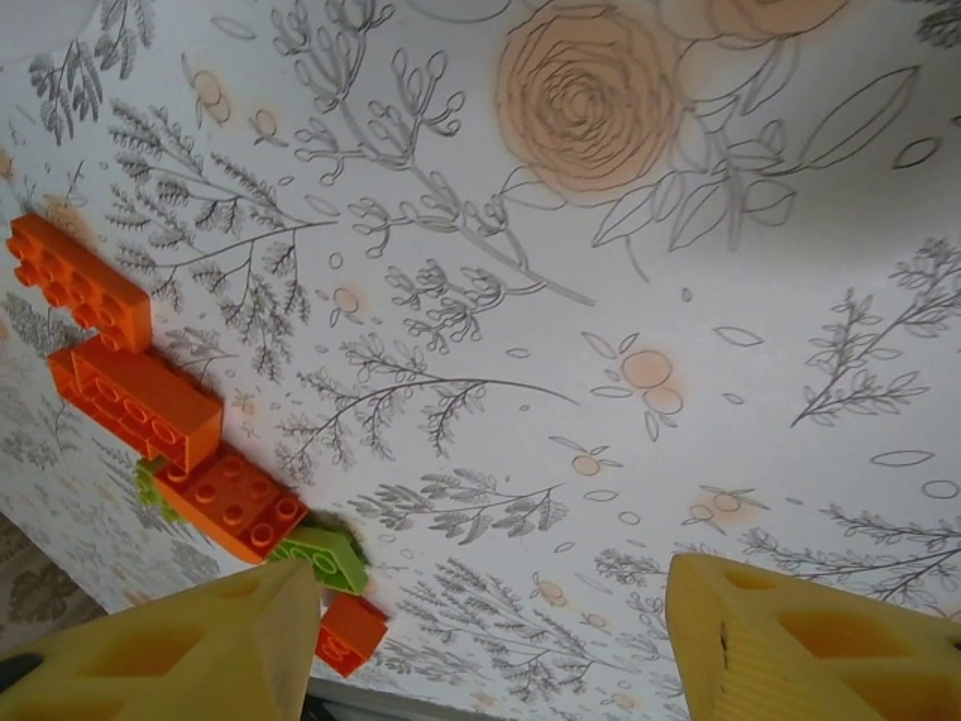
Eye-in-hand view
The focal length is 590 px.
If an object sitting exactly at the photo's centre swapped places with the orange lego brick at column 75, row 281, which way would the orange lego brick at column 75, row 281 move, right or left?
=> right
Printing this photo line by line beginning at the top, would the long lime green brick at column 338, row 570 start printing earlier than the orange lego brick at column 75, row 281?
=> no
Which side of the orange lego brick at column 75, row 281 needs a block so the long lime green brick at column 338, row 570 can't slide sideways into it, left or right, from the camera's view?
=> right
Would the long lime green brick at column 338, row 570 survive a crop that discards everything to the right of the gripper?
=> yes
